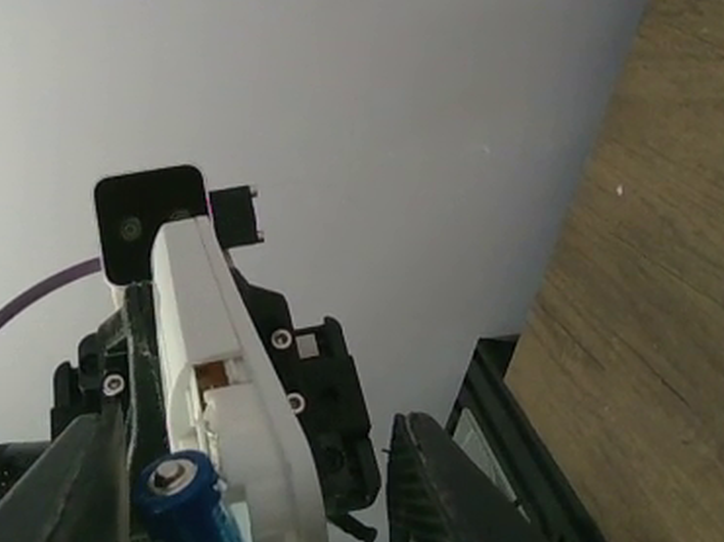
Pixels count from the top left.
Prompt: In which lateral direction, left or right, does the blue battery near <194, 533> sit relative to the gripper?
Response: I'd say left.

